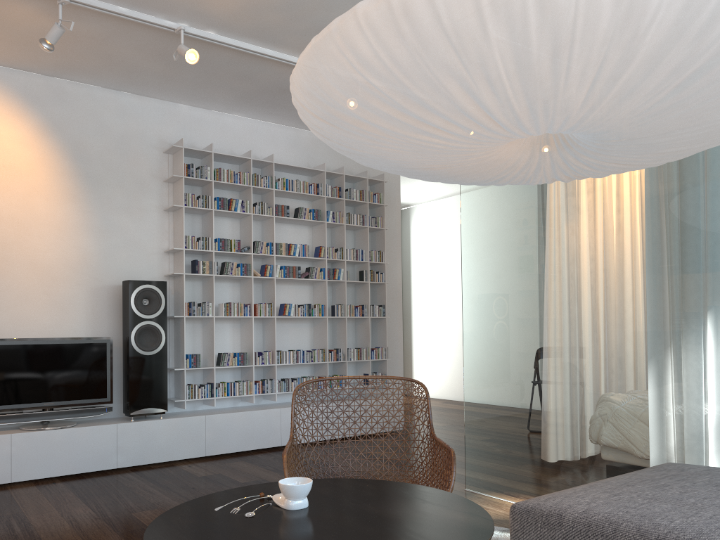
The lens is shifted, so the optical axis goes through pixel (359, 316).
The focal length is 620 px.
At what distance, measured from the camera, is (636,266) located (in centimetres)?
280

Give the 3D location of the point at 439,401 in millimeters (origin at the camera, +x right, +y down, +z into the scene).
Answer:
(1056, 1127, 8303)

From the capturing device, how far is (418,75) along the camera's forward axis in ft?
4.54

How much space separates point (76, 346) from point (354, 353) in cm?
237

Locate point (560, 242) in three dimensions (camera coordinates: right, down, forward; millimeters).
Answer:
(1011, -375, 3131)

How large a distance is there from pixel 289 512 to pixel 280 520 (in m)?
0.07

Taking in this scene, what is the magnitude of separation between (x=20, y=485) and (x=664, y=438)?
12.2ft

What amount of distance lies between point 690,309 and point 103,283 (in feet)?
12.6

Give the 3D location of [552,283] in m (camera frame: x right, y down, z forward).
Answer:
(0.98, -0.17, 3.17)

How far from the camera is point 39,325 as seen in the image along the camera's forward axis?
435 cm

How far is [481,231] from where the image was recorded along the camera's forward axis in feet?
11.7

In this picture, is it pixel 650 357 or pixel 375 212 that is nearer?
pixel 650 357

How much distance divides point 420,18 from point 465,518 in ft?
3.76

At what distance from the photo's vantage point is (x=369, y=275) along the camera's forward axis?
5.78 m

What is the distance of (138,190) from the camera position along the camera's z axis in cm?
477

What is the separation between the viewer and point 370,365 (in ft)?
18.9

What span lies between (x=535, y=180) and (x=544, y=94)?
743 mm

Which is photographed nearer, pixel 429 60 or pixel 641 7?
pixel 641 7

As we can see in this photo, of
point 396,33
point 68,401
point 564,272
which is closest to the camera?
point 396,33

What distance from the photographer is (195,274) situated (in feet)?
15.7

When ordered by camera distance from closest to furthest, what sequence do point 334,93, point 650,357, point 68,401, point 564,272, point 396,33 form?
point 396,33
point 334,93
point 650,357
point 564,272
point 68,401

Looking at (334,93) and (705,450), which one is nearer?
(334,93)

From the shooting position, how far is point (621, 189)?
286 cm
